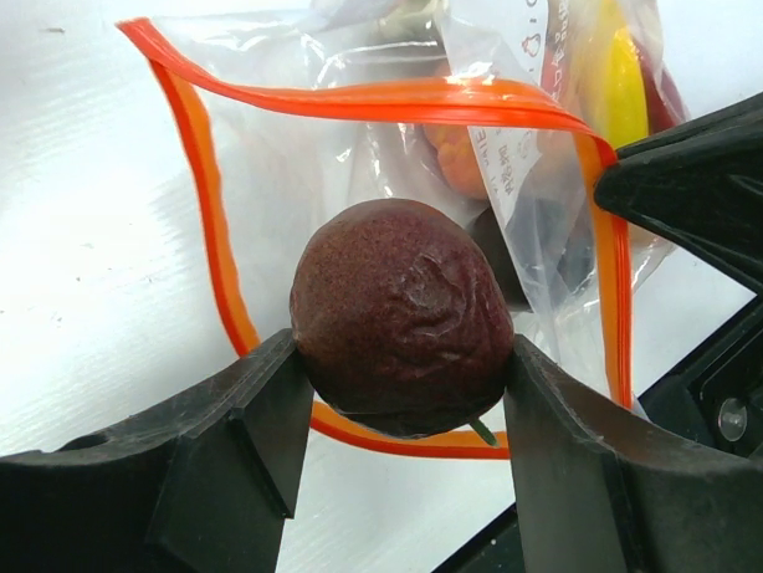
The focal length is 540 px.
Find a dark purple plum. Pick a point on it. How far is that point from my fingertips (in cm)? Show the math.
Where the fingertips would meet: pixel (407, 341), depth ≈ 14.9 cm
Dark purple plum: pixel (403, 315), depth ≈ 11.7 cm
Ahead = object depth - fingertip depth = 11.7 - 14.9 = -3.2 cm
Right of the fingertips ≈ 0.0 cm
Down from the fingertips ≈ -0.9 cm
Straight-line distance = √(ahead² + right² + down²) = √((-3.2)² + 0.0² + (-0.9)²) = 3.3 cm
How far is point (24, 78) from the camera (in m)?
0.213
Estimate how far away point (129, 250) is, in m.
0.226
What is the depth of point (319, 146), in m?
0.264
